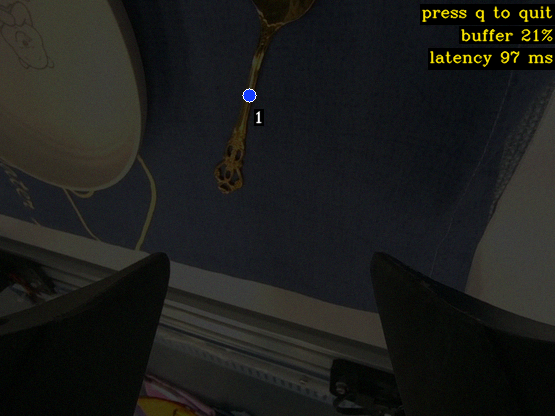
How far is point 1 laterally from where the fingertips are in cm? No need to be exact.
1 cm to the left
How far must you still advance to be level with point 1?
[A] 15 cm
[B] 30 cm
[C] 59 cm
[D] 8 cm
[D]
